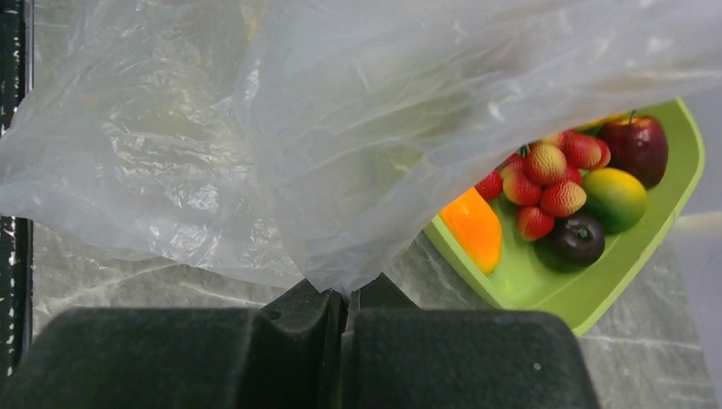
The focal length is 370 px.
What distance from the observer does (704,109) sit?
0.455 metres

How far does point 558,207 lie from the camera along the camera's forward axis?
1.166ft

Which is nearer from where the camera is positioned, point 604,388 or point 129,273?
point 129,273

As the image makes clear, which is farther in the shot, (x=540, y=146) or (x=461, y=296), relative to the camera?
(x=461, y=296)

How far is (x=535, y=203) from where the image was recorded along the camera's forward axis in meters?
0.372

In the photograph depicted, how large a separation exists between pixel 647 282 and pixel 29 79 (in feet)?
2.292

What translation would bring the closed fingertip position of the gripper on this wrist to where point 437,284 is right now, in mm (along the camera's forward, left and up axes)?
(235, -78, -66)

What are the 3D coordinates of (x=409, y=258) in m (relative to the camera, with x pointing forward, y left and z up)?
(0.381, -0.043, -0.057)

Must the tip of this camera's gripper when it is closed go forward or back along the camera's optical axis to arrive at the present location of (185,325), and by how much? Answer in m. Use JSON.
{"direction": "back", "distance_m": 0.116}

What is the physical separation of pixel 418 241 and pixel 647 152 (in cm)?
28.8

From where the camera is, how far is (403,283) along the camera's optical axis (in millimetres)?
375

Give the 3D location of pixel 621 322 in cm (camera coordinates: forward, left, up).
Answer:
(44.5, -30.9, -14.6)

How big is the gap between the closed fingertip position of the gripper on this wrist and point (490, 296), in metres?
0.206

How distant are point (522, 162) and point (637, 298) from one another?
10.21 inches

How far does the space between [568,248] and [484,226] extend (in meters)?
0.100

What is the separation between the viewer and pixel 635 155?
1.393ft

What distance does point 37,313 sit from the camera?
282 millimetres

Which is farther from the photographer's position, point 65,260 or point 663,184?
point 663,184

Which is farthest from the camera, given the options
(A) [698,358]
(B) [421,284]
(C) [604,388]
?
(A) [698,358]

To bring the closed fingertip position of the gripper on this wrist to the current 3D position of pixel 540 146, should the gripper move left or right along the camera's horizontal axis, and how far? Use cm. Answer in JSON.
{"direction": "right", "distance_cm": 16.9}

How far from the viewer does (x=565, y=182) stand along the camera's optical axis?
0.354m

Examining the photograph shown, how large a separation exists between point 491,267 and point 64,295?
14.45 inches

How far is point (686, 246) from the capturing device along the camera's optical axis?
19.03 inches

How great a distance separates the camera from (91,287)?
0.971 feet

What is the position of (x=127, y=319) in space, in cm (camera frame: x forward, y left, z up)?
(3.3, 2.2, -1.1)

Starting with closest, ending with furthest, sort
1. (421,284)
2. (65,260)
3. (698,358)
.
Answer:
(65,260), (421,284), (698,358)

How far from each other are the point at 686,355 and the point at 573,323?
26.5 cm
